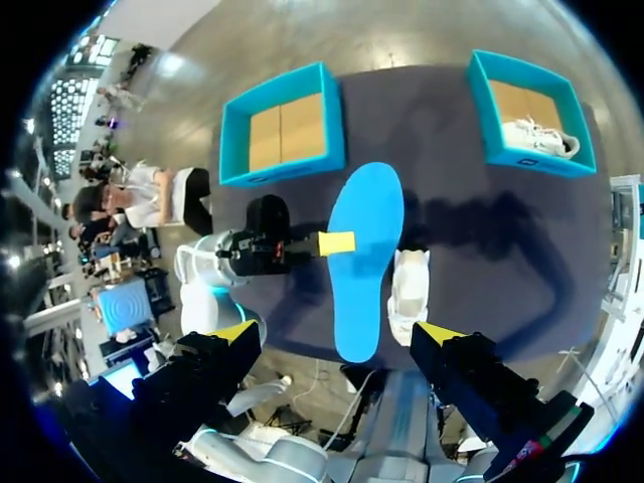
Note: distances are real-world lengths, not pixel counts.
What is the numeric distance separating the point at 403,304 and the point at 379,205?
36.3cm

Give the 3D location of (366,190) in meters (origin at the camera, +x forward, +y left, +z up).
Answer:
(0.246, -0.037, 0.068)

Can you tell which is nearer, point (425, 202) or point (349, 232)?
point (349, 232)

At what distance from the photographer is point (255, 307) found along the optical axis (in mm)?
781

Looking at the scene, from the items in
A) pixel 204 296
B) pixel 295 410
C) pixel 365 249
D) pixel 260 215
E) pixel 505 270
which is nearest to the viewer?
pixel 365 249

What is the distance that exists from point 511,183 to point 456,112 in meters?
0.253

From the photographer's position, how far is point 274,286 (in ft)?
2.382

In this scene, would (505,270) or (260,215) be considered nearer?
(260,215)

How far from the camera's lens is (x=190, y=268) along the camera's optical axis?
1.039 feet

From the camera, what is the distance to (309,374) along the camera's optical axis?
1719mm

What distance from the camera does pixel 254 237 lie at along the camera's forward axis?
23.8 centimetres

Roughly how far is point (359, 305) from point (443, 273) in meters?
0.383

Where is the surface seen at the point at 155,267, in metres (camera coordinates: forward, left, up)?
(2.547, 2.984, -0.326)

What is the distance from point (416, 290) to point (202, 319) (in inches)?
19.11

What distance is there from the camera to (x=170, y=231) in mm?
2202

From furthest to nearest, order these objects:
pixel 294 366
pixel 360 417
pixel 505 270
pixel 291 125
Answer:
pixel 294 366 → pixel 360 417 → pixel 291 125 → pixel 505 270

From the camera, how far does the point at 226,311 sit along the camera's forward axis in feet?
1.075

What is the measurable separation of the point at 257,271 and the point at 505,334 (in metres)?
0.725

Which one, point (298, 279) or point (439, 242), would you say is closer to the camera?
point (439, 242)

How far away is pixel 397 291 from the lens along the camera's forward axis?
0.510 metres

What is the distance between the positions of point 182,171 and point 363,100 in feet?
4.541

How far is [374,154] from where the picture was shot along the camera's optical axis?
541 millimetres

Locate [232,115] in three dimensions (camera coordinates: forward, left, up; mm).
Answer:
(567, 358, 459)
